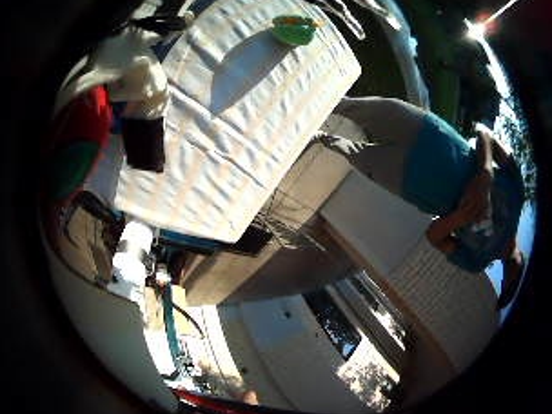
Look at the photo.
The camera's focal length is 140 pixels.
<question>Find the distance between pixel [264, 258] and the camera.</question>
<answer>197.4cm or so.</answer>
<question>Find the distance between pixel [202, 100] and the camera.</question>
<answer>19.3cm or so.</answer>
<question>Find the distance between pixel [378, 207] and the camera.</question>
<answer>127.2cm or so.</answer>
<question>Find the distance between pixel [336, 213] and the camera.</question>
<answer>165.0cm or so.</answer>
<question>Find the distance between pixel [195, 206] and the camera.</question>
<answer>31.9cm or so.</answer>
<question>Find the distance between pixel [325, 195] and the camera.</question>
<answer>169.0cm or so.</answer>
